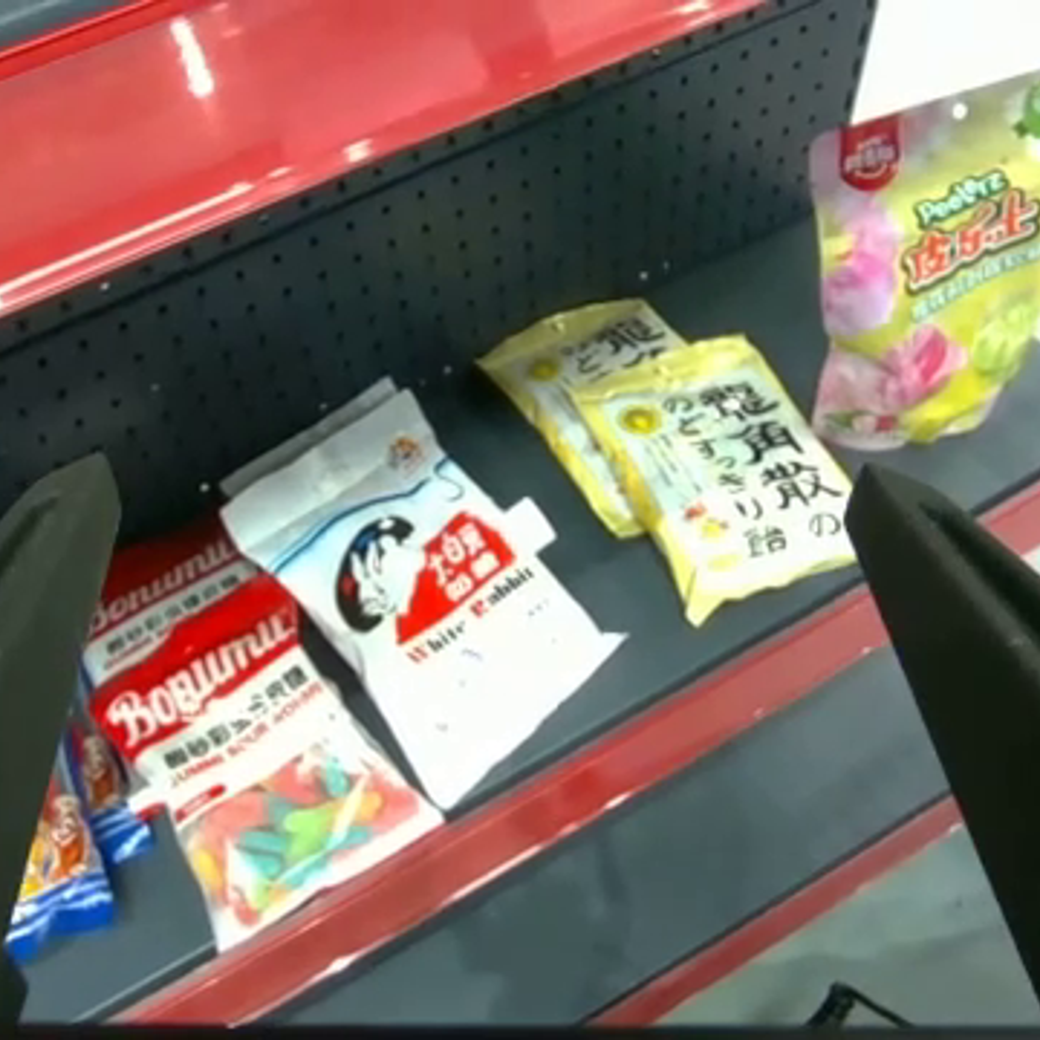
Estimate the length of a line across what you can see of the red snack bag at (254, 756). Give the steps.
True span ≈ 16.5 cm
Opposite edges: (177, 627), (332, 885)
Apparent span = √((332 − 177)² + (885 − 627)²) = 301 px
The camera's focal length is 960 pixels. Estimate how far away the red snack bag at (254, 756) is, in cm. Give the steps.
Distance = focal length × true span ÷ apparent span = 960 × 16.5 ÷ 301 = 52.6 cm
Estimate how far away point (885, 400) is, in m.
0.58
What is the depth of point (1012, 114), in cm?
50.5
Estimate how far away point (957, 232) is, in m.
0.52
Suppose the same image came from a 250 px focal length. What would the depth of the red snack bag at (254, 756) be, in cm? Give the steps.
Distance = focal length × true span ÷ apparent span = 250 × 16.5 ÷ 301 = 13.7 cm
